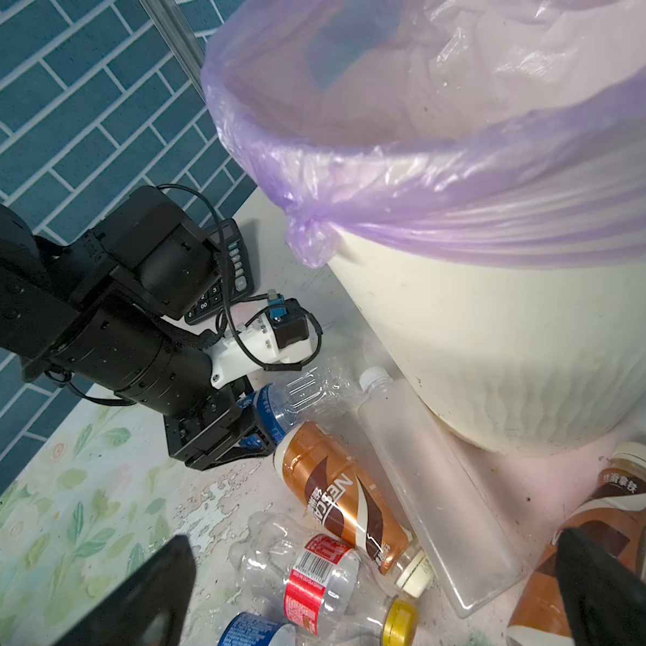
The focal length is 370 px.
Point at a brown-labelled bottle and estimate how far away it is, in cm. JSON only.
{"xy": [327, 480], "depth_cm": 31.5}
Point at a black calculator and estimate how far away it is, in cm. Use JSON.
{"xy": [244, 272], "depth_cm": 56.7}
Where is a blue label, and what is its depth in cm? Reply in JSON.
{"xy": [251, 631], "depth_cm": 28.6}
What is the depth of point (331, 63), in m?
0.237
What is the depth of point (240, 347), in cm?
31.9
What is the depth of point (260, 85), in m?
0.181
